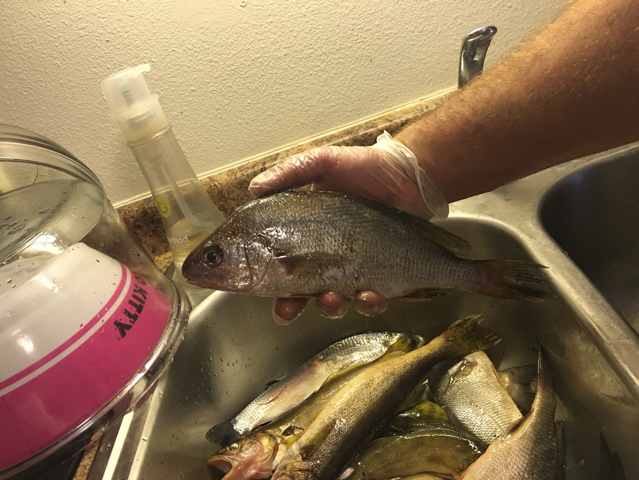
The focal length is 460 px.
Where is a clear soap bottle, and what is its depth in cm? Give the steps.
Location: (161, 163)
Endpoints: (121, 71), (188, 286)
Size in pixels = √((188 − 121)² + (286 − 71)²) = 225 px
Real size ≈ 18.7 cm
Distance = focal length × real size / size in pixels = 460 × 18.7 / 225 = 38.2 cm
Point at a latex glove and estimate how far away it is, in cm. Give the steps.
Location: (362, 181)
Endpoints: (281, 323), (390, 138)
Size in pixels = √((390 − 281)² + (323 − 138)²) = 215 px
Real size ≈ 17.1 cm
Distance = focal length × real size / size in pixels = 460 × 17.1 / 215 = 36.6 cm
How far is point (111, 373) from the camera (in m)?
0.27
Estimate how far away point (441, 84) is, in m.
0.49
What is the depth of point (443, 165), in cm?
36.4
